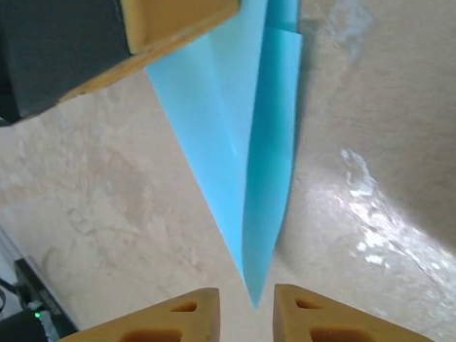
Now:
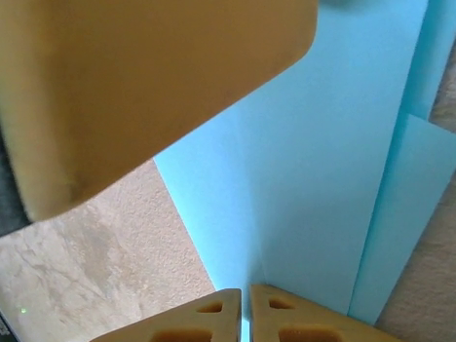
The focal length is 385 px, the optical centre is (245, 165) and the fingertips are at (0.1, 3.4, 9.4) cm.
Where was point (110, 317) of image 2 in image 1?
[145, 249]
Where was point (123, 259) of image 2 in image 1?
[154, 194]
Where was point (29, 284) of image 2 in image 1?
[81, 252]
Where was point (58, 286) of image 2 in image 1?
[105, 242]
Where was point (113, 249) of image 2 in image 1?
[147, 189]
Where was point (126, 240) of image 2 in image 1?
[156, 177]
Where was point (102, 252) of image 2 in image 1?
[139, 195]
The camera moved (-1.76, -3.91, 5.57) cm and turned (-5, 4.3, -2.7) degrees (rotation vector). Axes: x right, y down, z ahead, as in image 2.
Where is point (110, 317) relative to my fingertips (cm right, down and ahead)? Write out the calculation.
Match in image 1: (145, 249)
Lens distortion: small
Corrected for the turn = (145, 249) rotated by (5, -4.3, 2.7) degrees = (112, 210)
Disparity in y = 210 − 317 = -107 px
Pixels from centre = 210 − 165 = 45 px
Depth = (focal length × move down − pixels from centre × move ahead) ÷ disparity = (385 × (-3.91) − 45 × 5.57) ÷ (-107) = (-1505.35 − 250.65) ÷ (-107) = -1756 ÷ (-107) = 16.4 cm
Right of the camera = (x − centre x) × depth ÷ focal length = (110 − 245) × 16.4 ÷ 385 = -5.8 cm
Down from the camera = (y − centre y) × depth ÷ focal length = (317 − 165) × 16.4 ÷ 385 = 6.5 cm
From the fingertips = (right, down, depth) − fingertips = (-5.8, 6.5, 16.4) − (0.1, 3.4, 9.4) = (-5.9, 3.1, 7.0) cm
Between the fingers? no
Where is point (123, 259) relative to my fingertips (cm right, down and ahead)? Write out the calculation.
Match in image 1: (154, 194)
Lens distortion: small
Corrected for the turn = (154, 194) rotated by (5, -4.3, 2.7) degrees = (123, 156)
Disparity in y = 156 − 259 = -103 px
Pixels from centre = 156 − 165 = -9 px
Depth = (focal length × move down − pixels from centre × move ahead) ÷ disparity = (385 × (-3.91) − (-9) × 5.57) ÷ (-103) = (-1505.35 − (-50.13)) ÷ (-103) = -1455.22 ÷ (-103) = 14.1 cm
Right of the camera = (x − centre x) × depth ÷ focal length = (123 − 245) × 14.1 ÷ 385 = -4.5 cm
Down from the camera = (y − centre y) × depth ÷ focal length = (259 − 165) × 14.1 ÷ 385 = 3.4 cm
From the fingertips = (right, down, depth) − fingertips = (-4.5, 3.4, 14.1) − (0.1, 3.4, 9.4) = (-4.6, 0.0, 4.7) cm
Between the fingers? no
